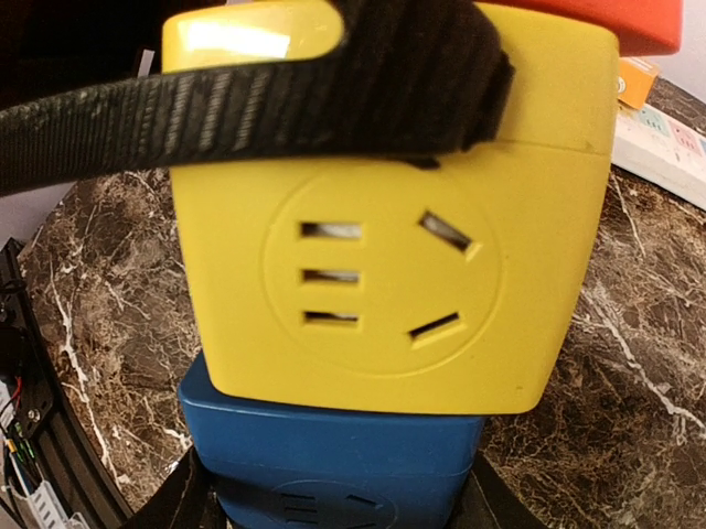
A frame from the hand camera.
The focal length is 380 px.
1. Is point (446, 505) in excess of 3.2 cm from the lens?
yes
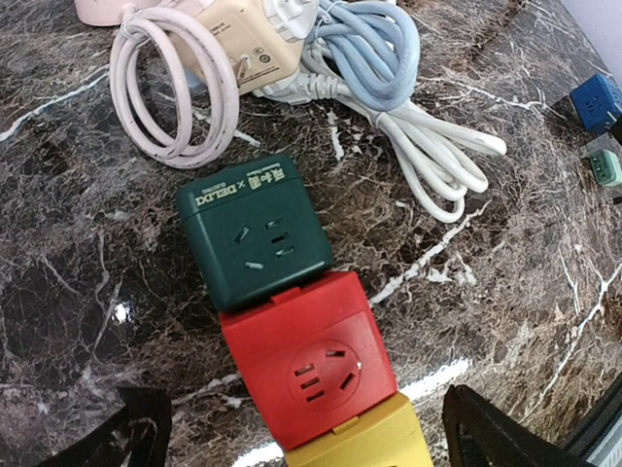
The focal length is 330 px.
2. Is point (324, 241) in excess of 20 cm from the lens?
no
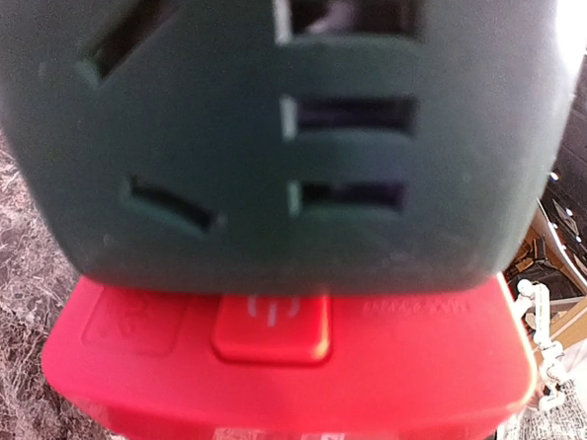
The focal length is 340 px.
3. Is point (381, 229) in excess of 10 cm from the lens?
no
